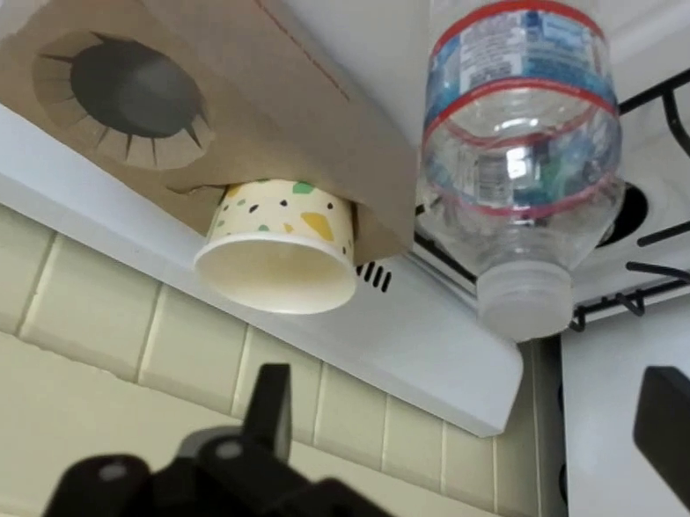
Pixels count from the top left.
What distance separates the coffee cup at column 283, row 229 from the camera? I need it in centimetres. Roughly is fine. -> 32 centimetres.
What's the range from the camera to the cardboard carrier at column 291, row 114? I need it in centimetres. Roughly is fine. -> 31 centimetres.
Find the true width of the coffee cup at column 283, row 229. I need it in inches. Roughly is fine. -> 3 inches.
